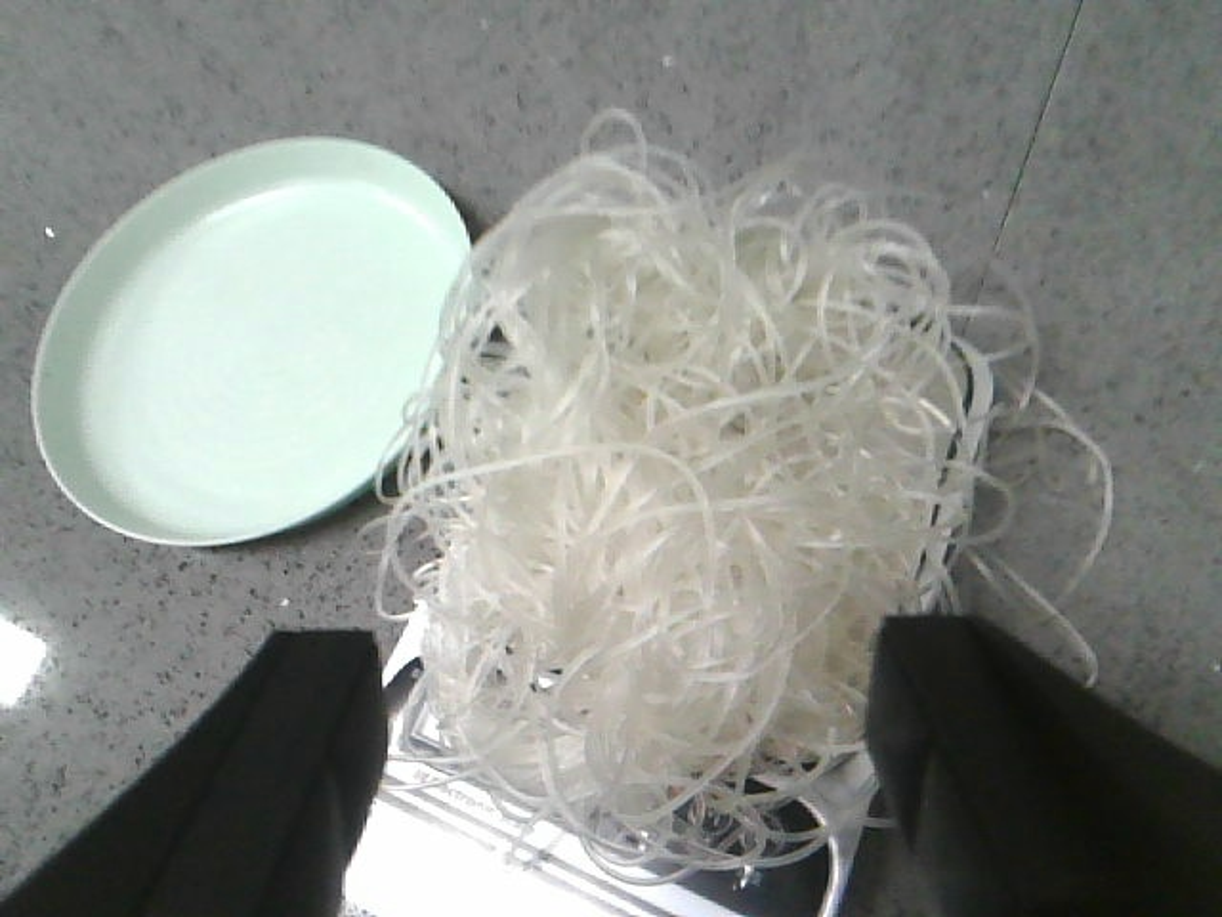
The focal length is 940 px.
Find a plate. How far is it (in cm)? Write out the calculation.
Position in the image: (235, 348)
Edges: (140, 538), (339, 140)
Apparent size = sqrt((339 - 140)**2 + (538 - 140)**2) = 445 px
Actual size ~ 18.6 cm
Distance from the camera = focal length * actual size / apparent size = 940 * 18.6 / 445 = 39.3 cm
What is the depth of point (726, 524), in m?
0.234
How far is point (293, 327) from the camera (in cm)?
38.9
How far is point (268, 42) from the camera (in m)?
0.466
